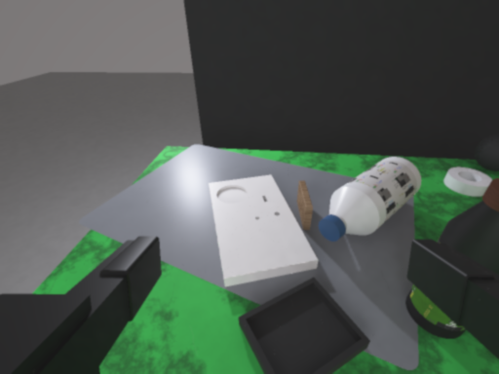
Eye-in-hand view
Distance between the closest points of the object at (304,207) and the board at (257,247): 0.9 centimeters
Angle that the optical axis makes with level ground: 34 degrees
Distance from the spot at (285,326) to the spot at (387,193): 20.4 centimeters
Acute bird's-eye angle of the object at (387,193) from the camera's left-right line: 40 degrees
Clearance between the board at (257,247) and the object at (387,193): 1.9 centimeters
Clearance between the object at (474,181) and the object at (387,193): 9.8 centimeters
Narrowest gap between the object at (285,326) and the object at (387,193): 5.3 centimeters
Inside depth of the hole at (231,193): 0.4 centimeters
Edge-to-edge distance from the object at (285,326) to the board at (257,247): 1.9 centimeters
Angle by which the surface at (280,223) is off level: 0 degrees
